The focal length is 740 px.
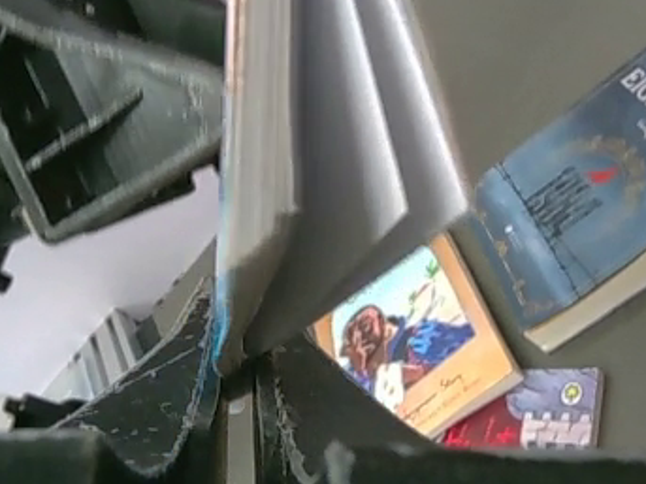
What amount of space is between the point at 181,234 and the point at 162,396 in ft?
2.643

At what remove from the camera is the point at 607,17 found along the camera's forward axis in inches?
21.80

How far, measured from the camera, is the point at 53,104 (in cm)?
21.8

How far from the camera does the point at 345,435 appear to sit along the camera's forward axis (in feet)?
0.253

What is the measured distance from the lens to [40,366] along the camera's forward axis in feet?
2.844

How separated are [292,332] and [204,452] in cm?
3.4

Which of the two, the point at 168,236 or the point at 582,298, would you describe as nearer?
the point at 582,298

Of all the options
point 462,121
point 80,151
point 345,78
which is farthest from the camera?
point 462,121

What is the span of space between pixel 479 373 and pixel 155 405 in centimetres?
38.6

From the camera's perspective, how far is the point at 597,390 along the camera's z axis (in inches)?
15.94

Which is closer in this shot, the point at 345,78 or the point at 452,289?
the point at 345,78

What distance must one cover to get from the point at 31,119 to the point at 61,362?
722 mm

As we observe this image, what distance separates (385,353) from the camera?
51.8 cm

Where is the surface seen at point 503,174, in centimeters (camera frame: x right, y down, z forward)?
(12.5, -4.8, 52.1)

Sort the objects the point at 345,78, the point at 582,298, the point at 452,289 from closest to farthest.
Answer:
1. the point at 345,78
2. the point at 582,298
3. the point at 452,289

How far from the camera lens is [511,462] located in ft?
0.115

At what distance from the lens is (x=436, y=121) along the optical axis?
7.9 centimetres

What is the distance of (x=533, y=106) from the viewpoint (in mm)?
559

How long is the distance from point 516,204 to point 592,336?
4.10 inches

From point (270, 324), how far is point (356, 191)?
0.025 metres

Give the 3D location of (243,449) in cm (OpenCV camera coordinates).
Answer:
(-1.0, 2.6, 9.6)

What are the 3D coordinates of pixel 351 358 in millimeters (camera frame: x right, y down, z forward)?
(19, 83, 539)

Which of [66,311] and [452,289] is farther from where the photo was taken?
[66,311]
